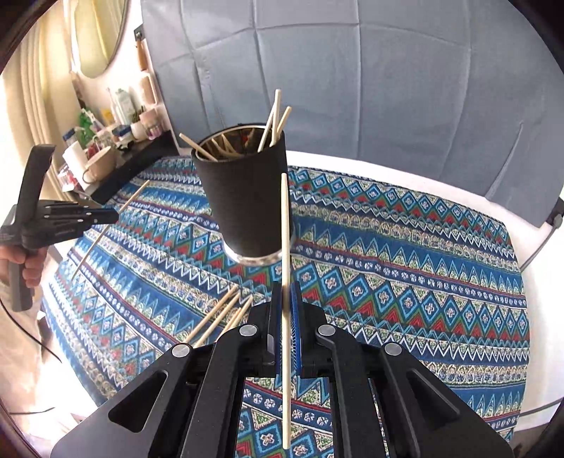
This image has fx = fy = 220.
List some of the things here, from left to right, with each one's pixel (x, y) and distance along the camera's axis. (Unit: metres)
- clear plastic bottle: [124, 101], 0.513 m
- black cylindrical container: [243, 193], 0.220 m

